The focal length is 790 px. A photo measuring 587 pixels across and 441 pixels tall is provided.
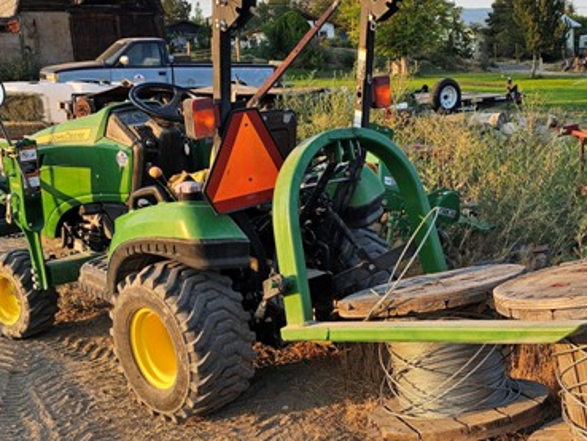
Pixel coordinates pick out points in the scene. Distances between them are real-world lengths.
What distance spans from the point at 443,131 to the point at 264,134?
434cm

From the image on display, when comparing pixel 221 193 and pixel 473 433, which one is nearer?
pixel 473 433

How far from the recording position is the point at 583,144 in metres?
6.26

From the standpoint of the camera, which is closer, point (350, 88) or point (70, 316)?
point (70, 316)

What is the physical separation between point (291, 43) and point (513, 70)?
13138 mm

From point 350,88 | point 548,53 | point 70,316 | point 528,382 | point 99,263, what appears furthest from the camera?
point 548,53

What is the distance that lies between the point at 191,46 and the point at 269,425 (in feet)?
127

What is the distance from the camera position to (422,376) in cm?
338

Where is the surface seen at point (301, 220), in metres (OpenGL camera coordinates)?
(0.05, 0.00, -4.30)

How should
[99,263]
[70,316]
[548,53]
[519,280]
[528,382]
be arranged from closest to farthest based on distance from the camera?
[519,280], [528,382], [99,263], [70,316], [548,53]

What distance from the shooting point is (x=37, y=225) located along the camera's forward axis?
5.22 m

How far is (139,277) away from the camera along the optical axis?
403 cm

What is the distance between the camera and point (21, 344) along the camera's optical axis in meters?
5.43

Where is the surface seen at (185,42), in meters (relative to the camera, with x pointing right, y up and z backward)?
(-5.43, 9.04, -40.58)

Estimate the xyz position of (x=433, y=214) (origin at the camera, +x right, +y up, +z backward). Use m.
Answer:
(0.69, 0.03, -3.85)

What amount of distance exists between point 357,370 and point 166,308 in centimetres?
126

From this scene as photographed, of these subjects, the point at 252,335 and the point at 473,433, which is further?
the point at 252,335

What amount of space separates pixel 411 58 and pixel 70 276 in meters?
31.2

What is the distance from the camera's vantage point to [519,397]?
11.3 ft

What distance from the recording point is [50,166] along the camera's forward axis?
530 cm

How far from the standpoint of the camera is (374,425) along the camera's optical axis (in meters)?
3.45

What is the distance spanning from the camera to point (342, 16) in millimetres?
34322

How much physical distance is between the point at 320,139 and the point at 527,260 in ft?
6.25
